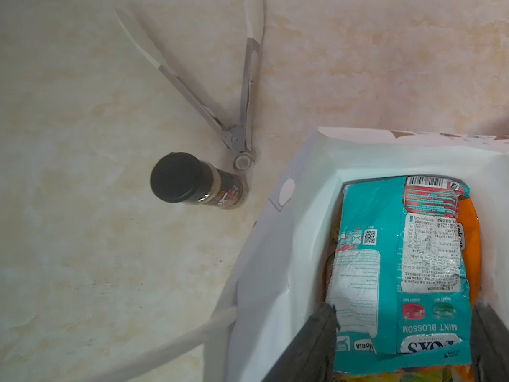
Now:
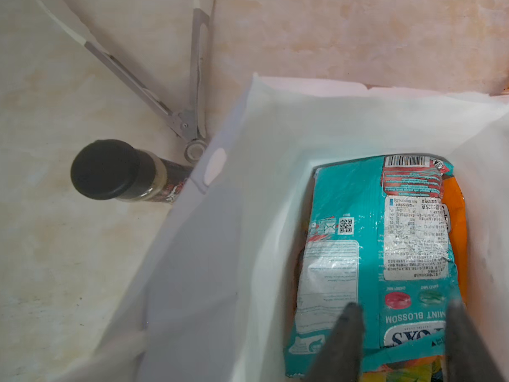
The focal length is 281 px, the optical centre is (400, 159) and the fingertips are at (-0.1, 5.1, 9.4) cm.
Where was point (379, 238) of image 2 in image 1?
[398, 251]
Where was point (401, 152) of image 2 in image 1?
[422, 173]
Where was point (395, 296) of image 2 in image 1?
[410, 307]
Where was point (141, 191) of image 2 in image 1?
[201, 197]
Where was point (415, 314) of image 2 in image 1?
[428, 325]
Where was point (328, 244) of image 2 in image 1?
[355, 253]
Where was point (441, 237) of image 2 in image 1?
[454, 254]
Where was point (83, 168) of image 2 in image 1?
[159, 176]
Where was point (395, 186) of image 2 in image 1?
[415, 205]
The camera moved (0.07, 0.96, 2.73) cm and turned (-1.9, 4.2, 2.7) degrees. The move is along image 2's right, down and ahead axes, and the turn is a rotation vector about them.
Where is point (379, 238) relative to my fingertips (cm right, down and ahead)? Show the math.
In image 1: (398, 251)
Lens distortion: small
Without the rotation = (398, 251) rotated by (1.9, -4.2, -2.7) degrees = (382, 241)
Parallax in x = 382 - 379 = 3 px, too small to triangulate
Depth ≈ 20.7 cm
Right of the camera ≈ -1.6 cm
Down from the camera ≈ 5.4 cm
Offset = (right, down, depth) - fingertips = (-1.6, 5.4, 20.7) - (-0.1, 5.1, 9.4) = (-1.5, 0.3, 11.3) cm
Between the fingers? no
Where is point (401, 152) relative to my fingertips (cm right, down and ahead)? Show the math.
In image 1: (422, 173)
Lens distortion: small, but non-square pixels can throw off triangulation
Depth ≈ 21.8 cm
Right of the camera = (x - centre x) · depth / focal length = (401 - 400) · 21.8 / 281 = 0.1 cm
Down from the camera = (y - centre y) · depth / focal length = (152 - 159) · 21.8 / 281 = -0.5 cm
Offset = (right, down, depth) - fingertips = (0.1, -0.5, 21.8) - (-0.1, 5.1, 9.4) = (0.2, -5.6, 12.4) cm
Between the fingers? no
